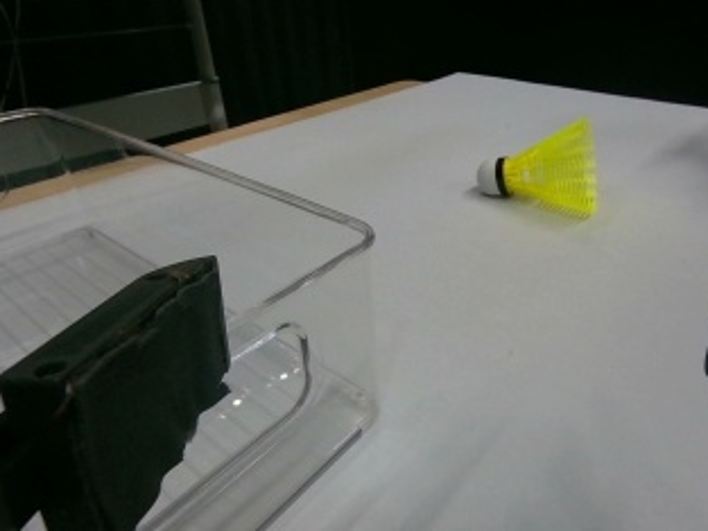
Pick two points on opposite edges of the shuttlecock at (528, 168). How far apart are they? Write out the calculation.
Real span: about 7.7 cm
Opposite edges: (480, 168), (596, 168)
Span in the image = 596 - 480 = 116 px
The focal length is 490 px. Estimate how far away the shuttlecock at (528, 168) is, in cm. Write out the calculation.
Distance from the camera = focal length * real span / span in the image = 490 * 7.7 / 116 = 32.5 cm
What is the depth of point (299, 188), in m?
0.37
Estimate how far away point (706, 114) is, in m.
0.54
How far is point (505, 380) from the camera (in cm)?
20.5
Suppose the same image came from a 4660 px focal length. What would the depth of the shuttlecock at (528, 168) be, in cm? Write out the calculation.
Distance from the camera = focal length * real span / span in the image = 4660 * 7.7 / 116 = 309.3 cm
